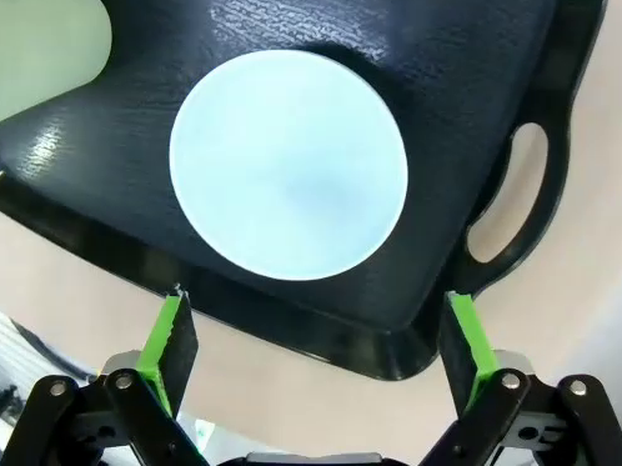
1. narrower than 300 mm, the bowl? Reply YES or NO.
YES
